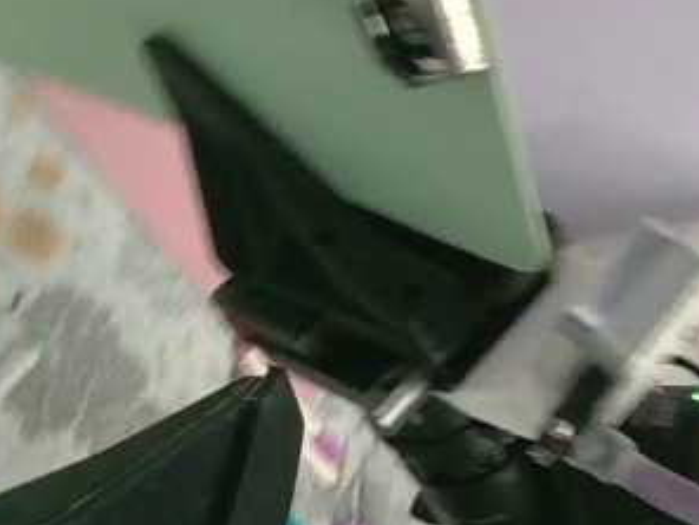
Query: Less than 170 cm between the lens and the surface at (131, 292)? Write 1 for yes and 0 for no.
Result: 1
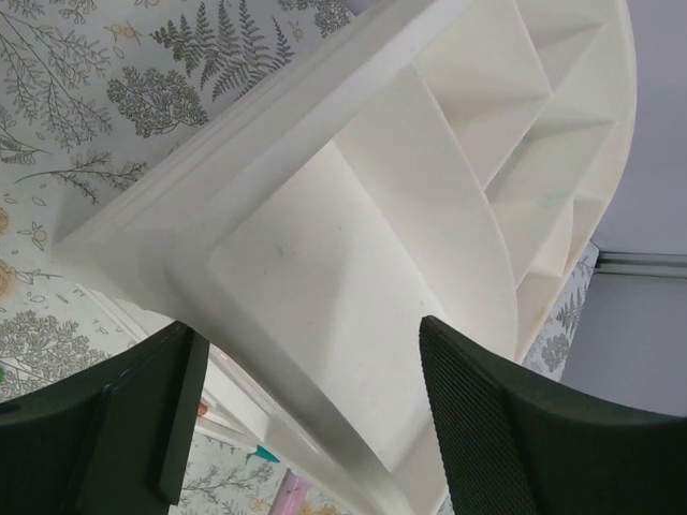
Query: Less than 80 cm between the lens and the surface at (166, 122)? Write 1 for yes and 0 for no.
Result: 1
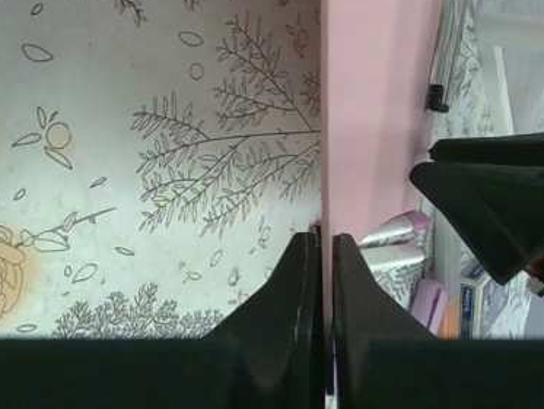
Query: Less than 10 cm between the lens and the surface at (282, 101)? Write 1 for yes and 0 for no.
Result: 0
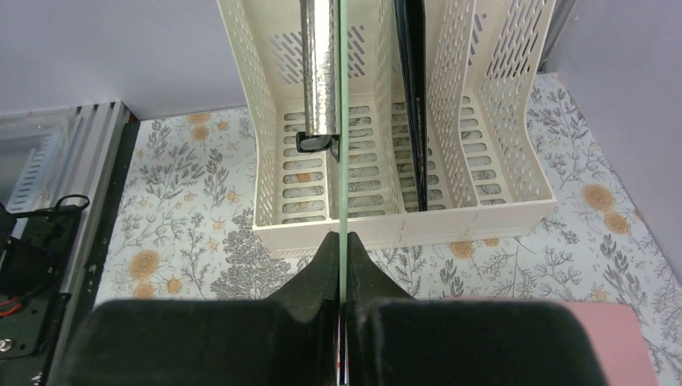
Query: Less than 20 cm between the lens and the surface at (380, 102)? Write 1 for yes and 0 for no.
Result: 0
